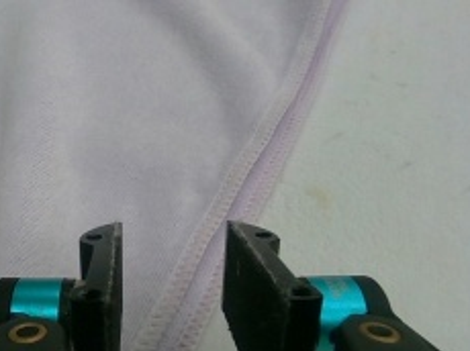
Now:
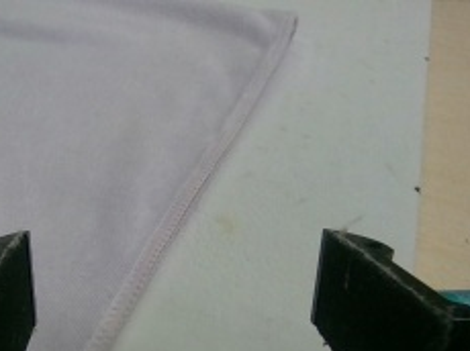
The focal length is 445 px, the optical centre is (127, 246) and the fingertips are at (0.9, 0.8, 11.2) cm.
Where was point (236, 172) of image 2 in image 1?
[323, 133]
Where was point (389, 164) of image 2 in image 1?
out of view
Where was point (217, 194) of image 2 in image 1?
[304, 161]
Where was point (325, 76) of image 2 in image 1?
[417, 9]
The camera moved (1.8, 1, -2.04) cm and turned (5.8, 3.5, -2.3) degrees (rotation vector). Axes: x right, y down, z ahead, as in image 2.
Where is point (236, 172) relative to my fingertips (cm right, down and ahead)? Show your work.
Same point in image 1: (323, 133)
Lens distortion: small
Corrected for the turn = (323, 133) rotated by (-5.8, -3.5, 2.3) degrees = (291, 189)
Disparity in x = 291 − 236 = 55 px
Pixels from centre = 291 − 127 = 164 px
Depth = (focal length × move right − pixels from centre × move ahead) ÷ disparity = (445 × 1.8 − 164 × (-2.04)) ÷ 55 = (801 − (-334.56)) ÷ 55 = 1135.56 ÷ 55 = 20.6 cm
Right of the camera = (x − centre x) × depth ÷ focal length = (236 − 127) × 20.6 ÷ 445 = 5.0 cm
Down from the camera = (y − centre y) × depth ÷ focal length = (172 − 246) × 20.6 ÷ 445 = -3.4 cm
From the fingertips = (right, down, depth) − fingertips = (5.0, -3.4, 20.6) − (0.9, 0.8, 11.2) = (4.1, -4.2, 9.4) cm
Would closing now pinch that exact spot? no
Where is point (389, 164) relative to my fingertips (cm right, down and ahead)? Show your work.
Same point in image 1: out of view, so can't triangulate
Depth by eye ≈ 20.6 cm
Right of the camera ≈ 12.3 cm
Down from the camera ≈ -3.8 cm
From the fingertips = (right, down, depth) − fingertips = (12.3, -3.8, 20.6) − (0.9, 0.8, 11.2) = (11.4, -4.6, 9.4) cm
Would closing now pinch that exact spot? no
